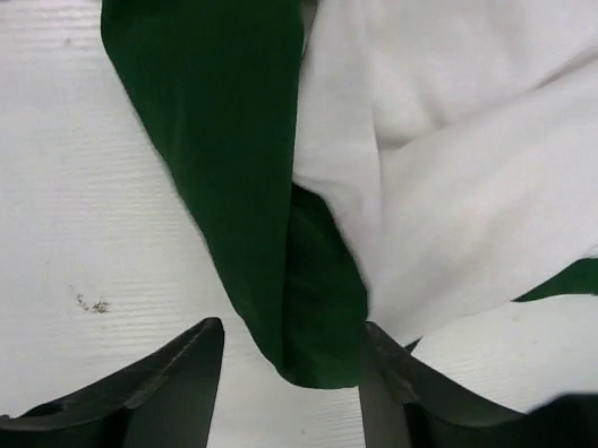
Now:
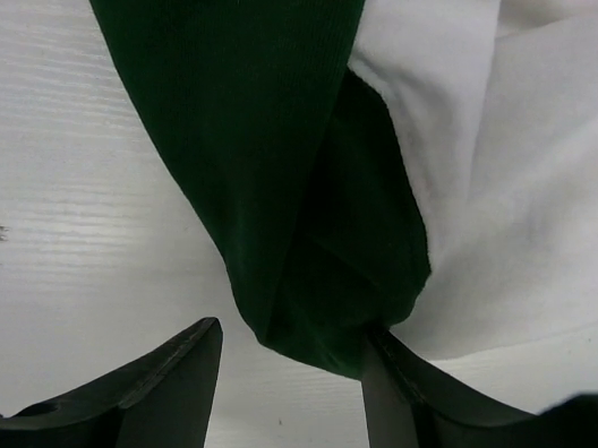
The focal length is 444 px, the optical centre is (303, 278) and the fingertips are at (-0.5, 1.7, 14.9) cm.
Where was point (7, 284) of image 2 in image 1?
[109, 341]
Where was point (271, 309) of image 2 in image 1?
[281, 345]
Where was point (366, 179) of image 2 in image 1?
[322, 244]
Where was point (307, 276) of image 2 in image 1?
[298, 311]
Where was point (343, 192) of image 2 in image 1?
[310, 254]
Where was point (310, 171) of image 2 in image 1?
[288, 244]
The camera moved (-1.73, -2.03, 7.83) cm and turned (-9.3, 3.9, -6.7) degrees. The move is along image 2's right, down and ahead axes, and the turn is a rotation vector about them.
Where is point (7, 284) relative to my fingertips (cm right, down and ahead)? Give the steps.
Match in image 1: (109, 341)
Lens distortion: small
Corrected for the turn = (109, 341) rotated by (9.3, -3.9, 6.7) degrees = (71, 244)
Disparity in x = 71 - 7 = 64 px
Pixels from centre = 71 - 303 = -232 px
Depth = (focal length × move right - pixels from centre × move ahead) / disparity = (444 × (-1.73) - (-232) × 7.83) / 64 = (-768.12 - (-1816.56)) / 64 = 1048.44 / 64 = 16.4 cm
Right of the camera ≈ -11.1 cm
Down from the camera ≈ 0.2 cm
Offset = (right, down, depth) - fingertips = (-11.1, 0.2, 16.4) - (-0.5, 1.7, 14.9) = (-10.6, -1.5, 1.5) cm
Would the fingertips close on that exact spot? no
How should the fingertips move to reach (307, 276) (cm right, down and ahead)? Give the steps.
Match in image 1: (298, 311)
Lens distortion: small
Corrected for the turn = (298, 311) rotated by (9.3, -3.9, 6.7) degrees = (268, 236)
Disparity in y = 236 - 276 = -40 px
Pixels from centre = 236 - 278 = -42 px
Depth = (focal length × move down - pixels from centre × move ahead) / disparity = (444 × (-2.03) - (-42) × 7.83) / (-40) = (-901.32 - (-328.86)) / (-40) = -572.46 / (-40) = 14.3 cm
Right of the camera = (x - centre x) × depth / focal length = (307 - 303) × 14.3 / 444 = 0.1 cm
Down from the camera = (y - centre y) × depth / focal length = (276 - 278) × 14.3 / 444 = -0.1 cm
Offset = (right, down, depth) - fingertips = (0.1, -0.1, 14.3) - (-0.5, 1.7, 14.9) = (0.6, -1.8, -0.6) cm
Would the fingertips close on that exact spot? maybe
